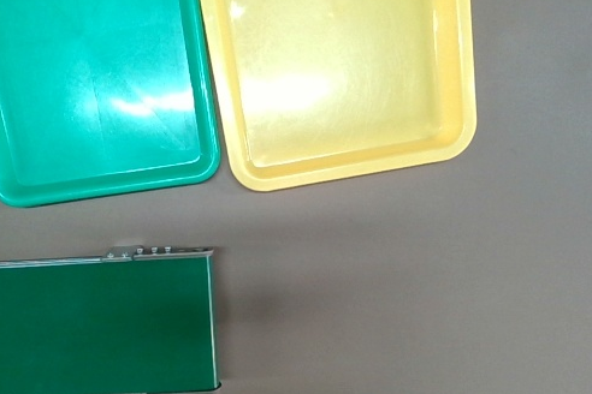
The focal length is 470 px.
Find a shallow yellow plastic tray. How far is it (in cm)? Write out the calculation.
Position in the image: (343, 71)
Edge pixels: (215, 80), (474, 67)
Apparent size = sqrt((474 - 215)^2 + (80 - 67)^2) = 259 px
Real size: about 26.6 cm
Distance from the camera = focal length * real size / apparent size = 470 * 26.6 / 259 = 48.3 cm
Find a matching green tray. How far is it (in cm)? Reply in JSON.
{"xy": [84, 76], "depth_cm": 50.0}
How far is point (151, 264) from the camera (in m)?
0.475
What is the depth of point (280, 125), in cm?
51.1
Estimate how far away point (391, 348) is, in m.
0.571
